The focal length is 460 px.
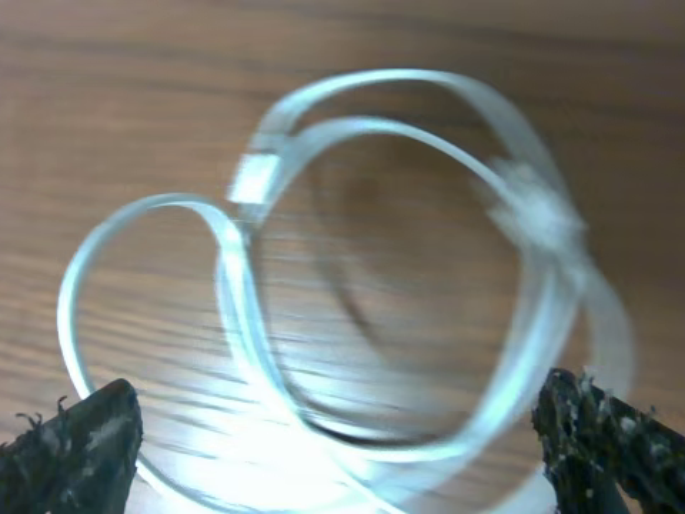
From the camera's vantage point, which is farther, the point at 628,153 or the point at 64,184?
the point at 64,184

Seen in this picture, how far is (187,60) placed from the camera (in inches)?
6.25

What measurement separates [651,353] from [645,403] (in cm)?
1.6

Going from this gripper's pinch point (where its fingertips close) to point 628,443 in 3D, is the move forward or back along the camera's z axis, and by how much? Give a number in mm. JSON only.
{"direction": "back", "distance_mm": 26}

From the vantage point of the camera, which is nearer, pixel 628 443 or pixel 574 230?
pixel 628 443

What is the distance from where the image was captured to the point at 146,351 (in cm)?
17.2

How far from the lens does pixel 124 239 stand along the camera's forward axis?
0.556 feet

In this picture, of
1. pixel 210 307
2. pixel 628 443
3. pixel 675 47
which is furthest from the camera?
pixel 210 307

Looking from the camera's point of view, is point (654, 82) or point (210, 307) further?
point (210, 307)

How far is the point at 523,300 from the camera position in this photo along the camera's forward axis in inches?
5.76

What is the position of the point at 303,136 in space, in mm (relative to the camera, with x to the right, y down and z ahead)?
(-13, -40, 154)

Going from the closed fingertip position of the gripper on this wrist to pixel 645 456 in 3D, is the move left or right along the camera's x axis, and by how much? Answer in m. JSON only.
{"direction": "right", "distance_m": 0.046}

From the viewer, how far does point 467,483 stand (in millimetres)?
155

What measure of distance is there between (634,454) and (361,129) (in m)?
0.114

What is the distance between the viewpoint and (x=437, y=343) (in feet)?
0.500

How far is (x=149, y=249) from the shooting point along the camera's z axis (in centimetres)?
16.8

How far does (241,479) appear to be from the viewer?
0.169 metres

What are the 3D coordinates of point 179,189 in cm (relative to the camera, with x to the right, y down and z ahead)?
(-5.9, -2.4, 16.4)

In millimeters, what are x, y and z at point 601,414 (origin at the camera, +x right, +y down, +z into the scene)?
(41, 25, 74)

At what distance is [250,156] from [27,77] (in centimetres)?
9.6

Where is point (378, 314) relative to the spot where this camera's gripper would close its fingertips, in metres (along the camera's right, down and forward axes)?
(0.016, -0.015, 0.060)

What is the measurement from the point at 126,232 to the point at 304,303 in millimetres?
73

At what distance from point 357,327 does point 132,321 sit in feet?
0.282

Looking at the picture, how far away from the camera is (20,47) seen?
0.170 metres

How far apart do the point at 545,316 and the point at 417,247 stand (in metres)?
0.045

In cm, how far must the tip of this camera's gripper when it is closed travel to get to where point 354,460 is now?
7.6

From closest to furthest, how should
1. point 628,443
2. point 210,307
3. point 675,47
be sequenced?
1. point 628,443
2. point 675,47
3. point 210,307
